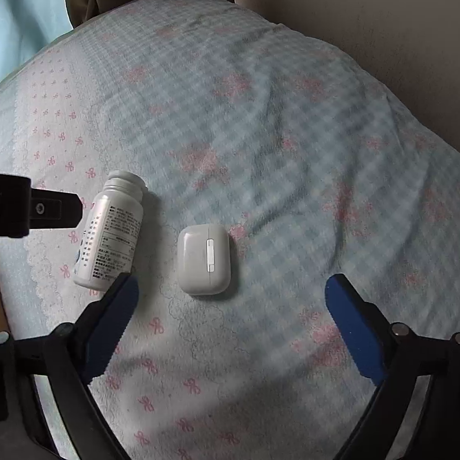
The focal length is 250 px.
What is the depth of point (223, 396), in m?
0.155
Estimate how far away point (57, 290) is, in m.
0.205
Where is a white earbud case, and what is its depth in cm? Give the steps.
Location: (203, 245)
Edge pixels: (202, 225), (204, 294)
Apparent span = √((204 - 202)² + (294 - 225)²) = 69 px
Actual span ≈ 5.6 cm
Distance = focal length · actual span / apparent span = 250 · 5.6 / 69 = 20.3 cm
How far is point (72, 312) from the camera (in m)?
0.195
